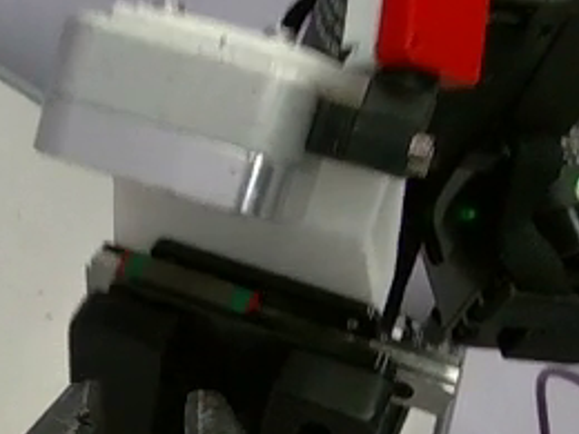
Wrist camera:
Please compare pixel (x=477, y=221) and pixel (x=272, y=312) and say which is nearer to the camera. Pixel (x=272, y=312), it seems.
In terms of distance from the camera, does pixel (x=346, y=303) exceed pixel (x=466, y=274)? no
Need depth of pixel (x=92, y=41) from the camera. Looks like 13.3cm.
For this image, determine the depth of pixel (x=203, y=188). About 13.2cm from the camera.
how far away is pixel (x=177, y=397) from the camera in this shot The camera is 17.7cm from pixel (x=177, y=397).
